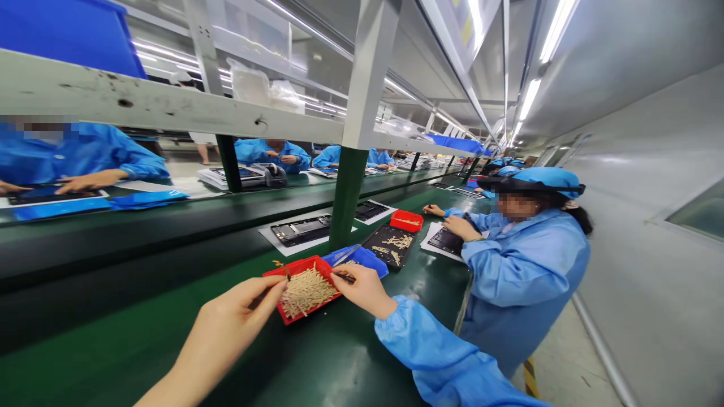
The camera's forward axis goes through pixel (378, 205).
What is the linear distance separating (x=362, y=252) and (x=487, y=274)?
323mm

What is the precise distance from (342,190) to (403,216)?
45.1cm

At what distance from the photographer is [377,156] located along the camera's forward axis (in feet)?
7.508

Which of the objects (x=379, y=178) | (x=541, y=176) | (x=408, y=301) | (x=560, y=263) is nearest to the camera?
(x=408, y=301)

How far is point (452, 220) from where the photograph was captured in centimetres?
61.6

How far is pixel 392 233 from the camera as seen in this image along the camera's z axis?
0.687 meters

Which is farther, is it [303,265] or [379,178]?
[379,178]

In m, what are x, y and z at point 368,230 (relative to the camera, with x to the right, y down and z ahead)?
(-0.037, 0.130, 0.684)

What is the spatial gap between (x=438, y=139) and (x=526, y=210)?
1.524m

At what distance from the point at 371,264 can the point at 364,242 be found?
140 mm

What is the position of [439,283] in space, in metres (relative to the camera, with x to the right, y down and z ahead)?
(0.169, 0.284, 0.486)

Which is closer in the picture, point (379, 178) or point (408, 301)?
point (408, 301)

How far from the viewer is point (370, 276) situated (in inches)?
12.89

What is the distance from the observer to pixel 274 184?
3.260ft

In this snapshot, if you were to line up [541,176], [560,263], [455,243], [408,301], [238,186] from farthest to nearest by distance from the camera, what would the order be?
[238,186], [455,243], [541,176], [560,263], [408,301]

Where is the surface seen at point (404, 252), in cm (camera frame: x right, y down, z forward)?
(8.7, 20.5, 58.0)

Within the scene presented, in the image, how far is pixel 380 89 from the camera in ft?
0.995

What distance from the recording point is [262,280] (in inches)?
8.76

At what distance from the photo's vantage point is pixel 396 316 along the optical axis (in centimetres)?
28.8

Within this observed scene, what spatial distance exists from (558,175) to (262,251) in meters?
0.898

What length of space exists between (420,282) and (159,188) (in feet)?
3.936

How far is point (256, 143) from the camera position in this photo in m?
1.120
